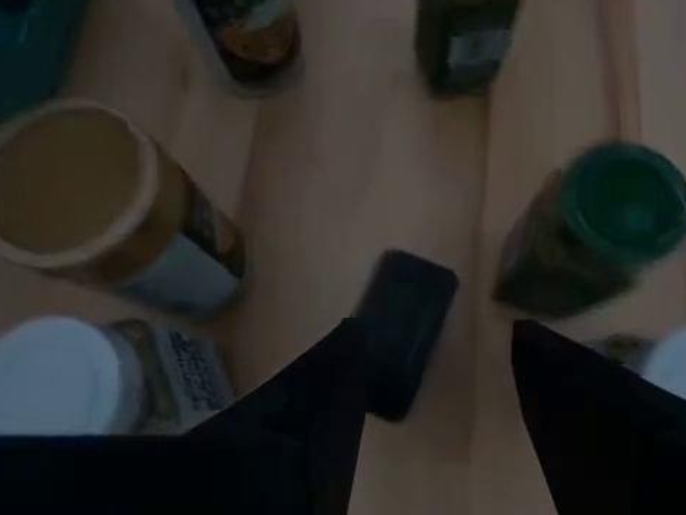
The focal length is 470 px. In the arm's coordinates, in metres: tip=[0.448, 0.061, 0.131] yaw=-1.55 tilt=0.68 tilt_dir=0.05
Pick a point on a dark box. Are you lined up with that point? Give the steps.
Dark box: at (405, 330)
Spot straight below the gripper: (435, 362)
Offset right in the picture ~ -0.011 m
Offset up in the picture ~ 0.011 m
Picture right, in the arm's axes = (cos(yaw), sin(yaw)) = (cos(-1.55), sin(-1.55)) = (0.021, -1.000)
Picture up, in the arm's axes = (-sin(yaw), cos(yaw)) = (1.000, 0.021)
Move = offset right * picture right + offset up * picture up = -0.011 * (0.021, -1.000) + 0.011 * (1.000, 0.021) = (0.011, 0.011) m
New position = tip + move = (0.448, 0.061) + (0.011, 0.011) = (0.459, 0.072) m
Distance to move = sqrt(0.011**2 + 0.011**2) = 0.016 m
Lined up (within 0.02 m)? 0.016 < 0.02, so yes
